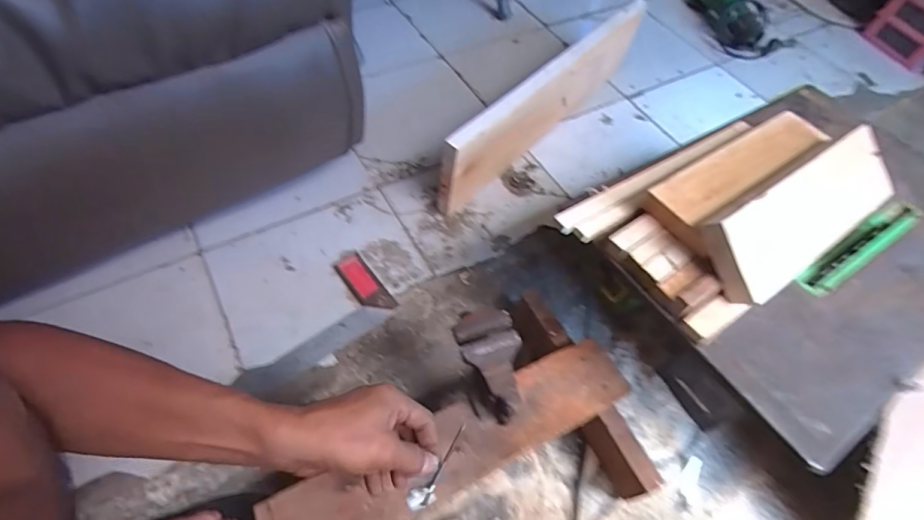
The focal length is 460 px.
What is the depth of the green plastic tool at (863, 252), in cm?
51.1
